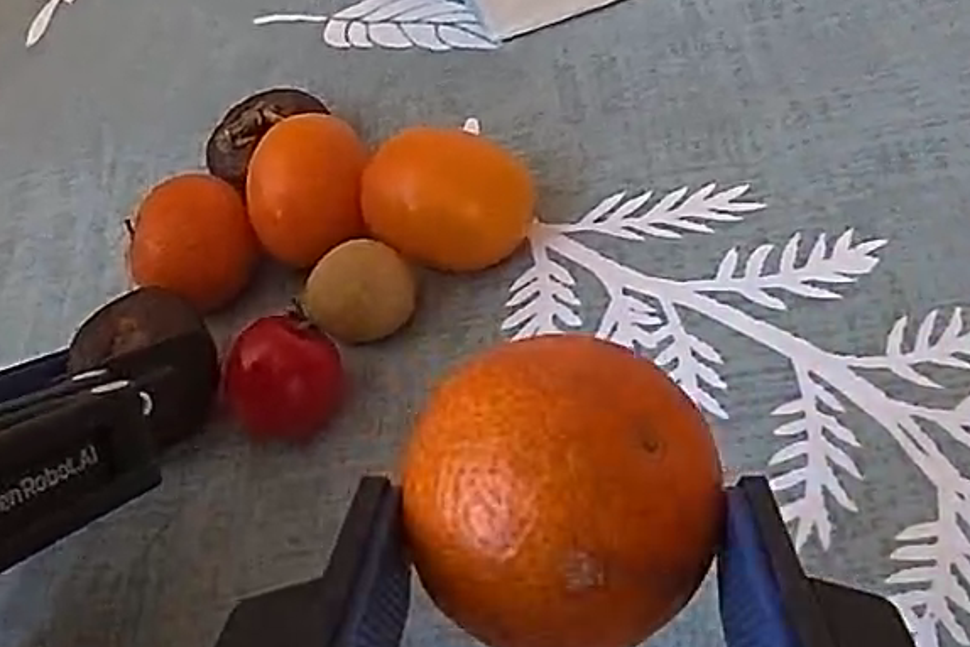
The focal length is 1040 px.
In camera coordinates, the small tan fruit at (364, 289) has a depth of 25.2cm.
In camera coordinates, the orange at (561, 480) has a depth of 11.0cm.
In camera coordinates, the small red fruit at (279, 380) has a depth of 23.3cm.
To grasp the small red fruit at (279, 380), the gripper must open about 2.9cm.
